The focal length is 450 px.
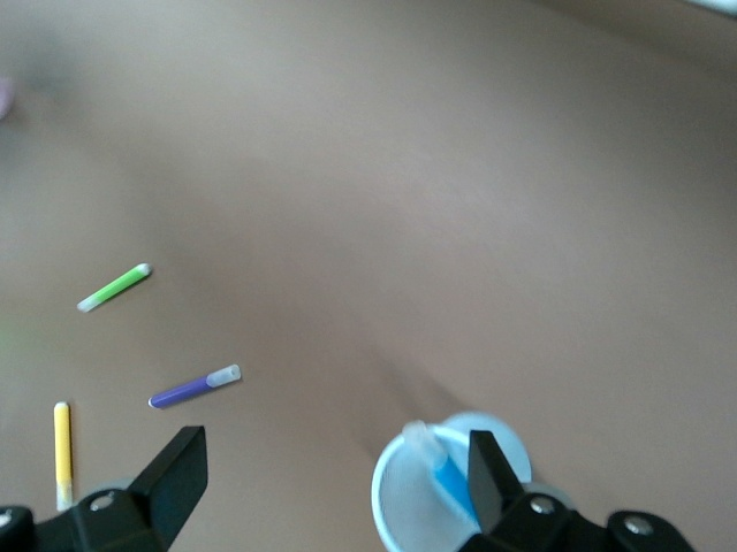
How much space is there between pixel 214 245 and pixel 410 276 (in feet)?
0.801

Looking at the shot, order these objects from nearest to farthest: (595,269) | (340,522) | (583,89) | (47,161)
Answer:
(595,269)
(583,89)
(340,522)
(47,161)

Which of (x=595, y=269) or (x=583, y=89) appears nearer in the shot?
(x=595, y=269)

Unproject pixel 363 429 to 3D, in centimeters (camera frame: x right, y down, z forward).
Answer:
(-0.7, 13.4, 39.3)

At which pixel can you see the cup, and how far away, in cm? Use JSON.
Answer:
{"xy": [402, 506], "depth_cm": 30.4}

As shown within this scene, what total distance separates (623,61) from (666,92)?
0.041 m

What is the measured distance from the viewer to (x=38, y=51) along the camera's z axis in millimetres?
762

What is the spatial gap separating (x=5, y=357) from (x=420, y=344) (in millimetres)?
678

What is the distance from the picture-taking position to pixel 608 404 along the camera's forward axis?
0.311 m

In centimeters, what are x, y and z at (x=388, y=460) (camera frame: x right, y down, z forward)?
(1.1, 11.7, 28.4)

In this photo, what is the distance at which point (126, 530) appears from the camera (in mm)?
95

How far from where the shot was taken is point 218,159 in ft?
1.718

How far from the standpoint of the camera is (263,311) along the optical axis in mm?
462

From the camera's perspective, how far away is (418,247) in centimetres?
39.3

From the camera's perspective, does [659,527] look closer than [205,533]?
Yes

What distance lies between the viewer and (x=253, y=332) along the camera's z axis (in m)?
0.463

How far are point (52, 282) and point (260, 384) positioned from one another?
1.375 ft

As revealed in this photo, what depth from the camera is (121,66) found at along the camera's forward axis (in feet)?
2.110
